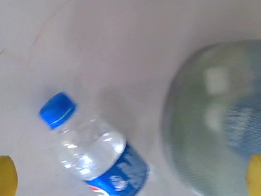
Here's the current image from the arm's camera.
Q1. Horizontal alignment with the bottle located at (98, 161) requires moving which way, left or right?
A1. Left

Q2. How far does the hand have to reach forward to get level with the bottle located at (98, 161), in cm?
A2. 10.3 cm

